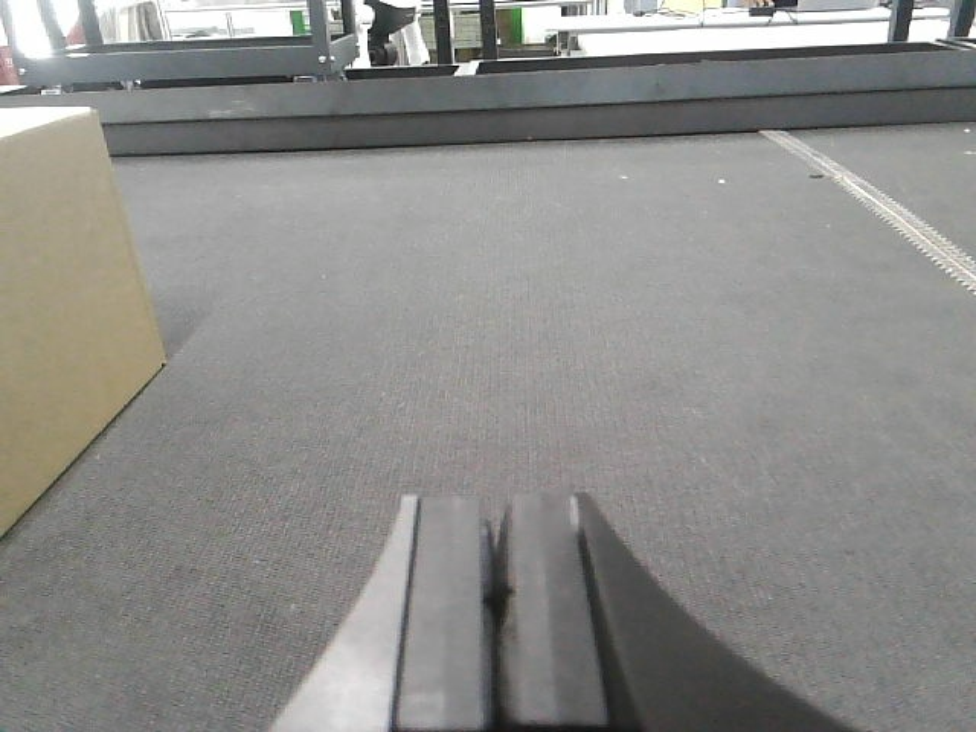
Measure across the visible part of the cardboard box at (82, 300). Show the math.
Physical size ≈ 16.8 cm
Endpoints: (82, 109), (82, 450)
Size in the image = 450 - 109 = 341 px
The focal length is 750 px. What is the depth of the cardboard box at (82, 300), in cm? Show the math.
Distance from the camera = focal length × physical size / size in the image = 750 × 16.8 / 341 = 37.0 cm
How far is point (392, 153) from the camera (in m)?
0.892
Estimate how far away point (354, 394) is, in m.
0.417
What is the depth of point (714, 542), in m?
0.301
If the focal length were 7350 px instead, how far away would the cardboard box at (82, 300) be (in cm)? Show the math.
Distance from the camera = focal length × physical size / size in the image = 7350 × 16.8 / 341 = 362.1 cm
